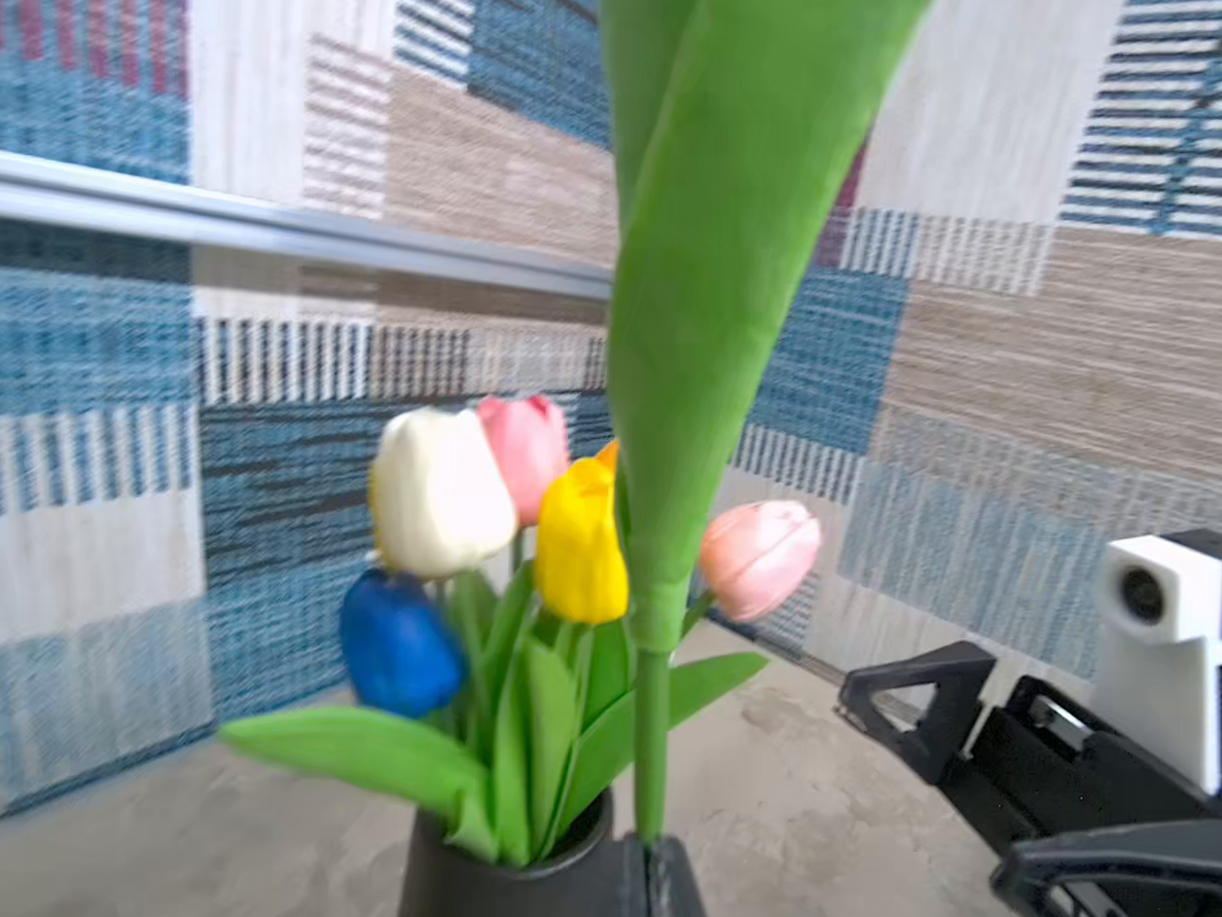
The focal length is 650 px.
Q: For this image, determine the depth of the white tulip @ (440, 494).
A: Looks like 17.6 cm.
Q: The white tulip @ (440, 494) width?
A: It measures about 3.5 cm.
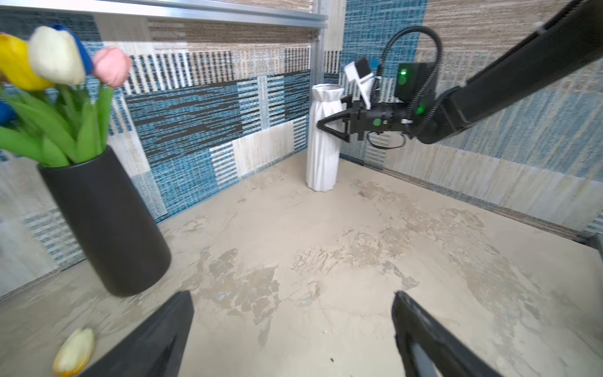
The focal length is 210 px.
Q: For this image, determine the depth of the pink tulip @ (111, 62).
A: Looks like 25.0 cm.
